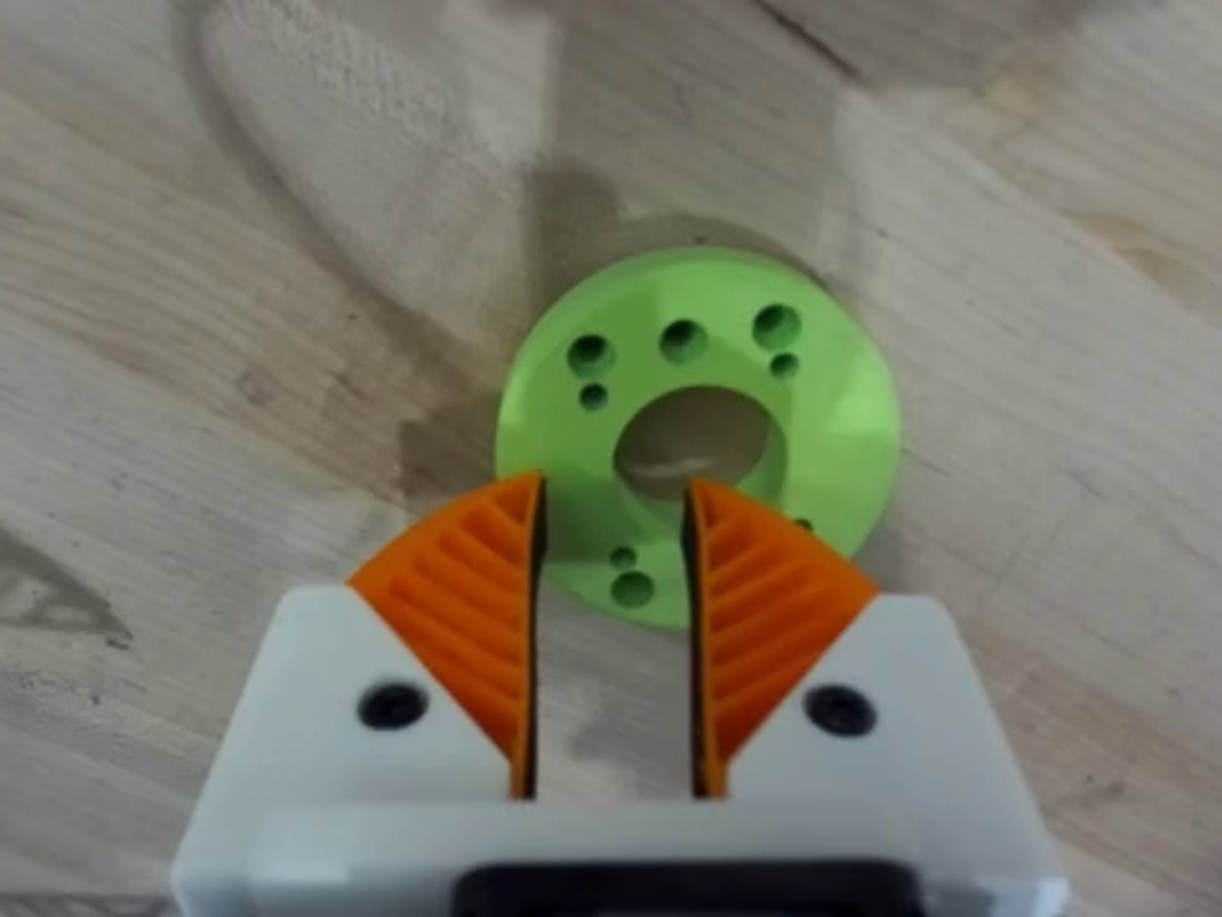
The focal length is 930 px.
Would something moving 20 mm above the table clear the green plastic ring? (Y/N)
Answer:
N.
